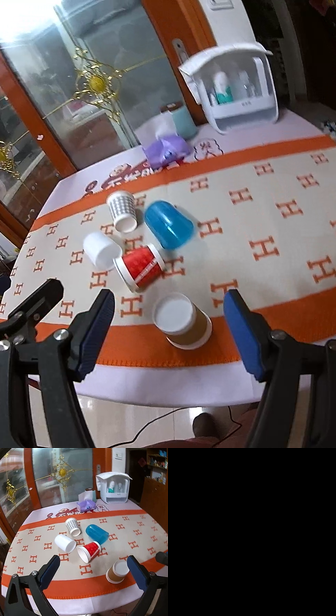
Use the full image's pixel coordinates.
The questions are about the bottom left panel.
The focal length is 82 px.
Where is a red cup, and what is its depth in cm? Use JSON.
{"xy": [89, 551], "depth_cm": 29.7}
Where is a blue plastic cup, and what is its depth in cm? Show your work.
Position in the image: (97, 534)
Edge pixels: (86, 527), (106, 540)
Apparent size = sqrt((106 - 86)^2 + (540 - 527)^2) = 24 px
True size: about 11.7 cm
Depth = focal length * true size / apparent size = 82 * 11.7 / 24 = 40.0 cm
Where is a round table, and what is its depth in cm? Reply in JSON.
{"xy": [66, 600], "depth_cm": 20.8}
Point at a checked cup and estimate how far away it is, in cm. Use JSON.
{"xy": [73, 526], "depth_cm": 40.6}
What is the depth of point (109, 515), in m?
0.578
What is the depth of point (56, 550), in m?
0.366
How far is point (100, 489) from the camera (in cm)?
71.4
